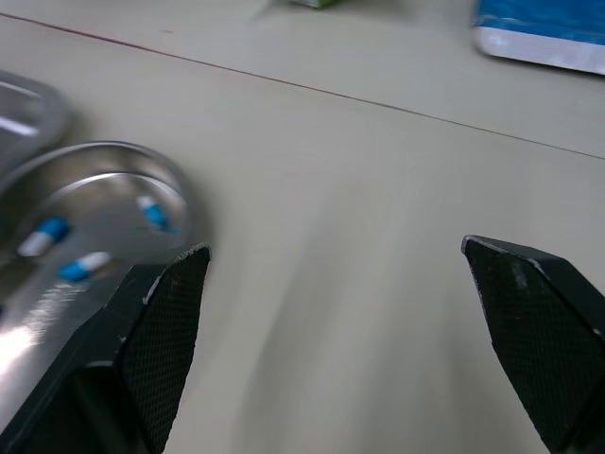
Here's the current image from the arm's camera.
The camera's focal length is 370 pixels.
| the point at (2,375) distance from lens | 153 millimeters |
| distance from the point at (290,164) to the point at (77,203) | 121 millimeters |
| measured depth of the point at (77,203) | 202 millimeters |
